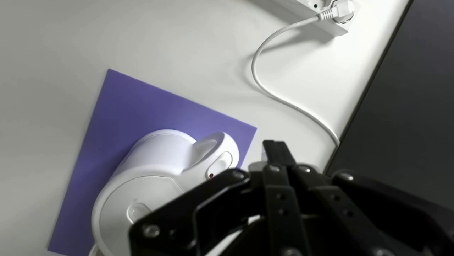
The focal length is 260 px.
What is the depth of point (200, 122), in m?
0.437
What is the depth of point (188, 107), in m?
0.430
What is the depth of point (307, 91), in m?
0.450
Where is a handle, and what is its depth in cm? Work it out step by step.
Position in the image: (230, 144)
Opposite edges: (183, 170), (236, 143)
Span in pixels = √((236 − 183)² + (170 − 143)²) = 59 px
Actual span ≈ 7.0 cm
Depth = focal length × actual span ÷ span in pixels = 260 × 7.0 ÷ 59 = 30.8 cm
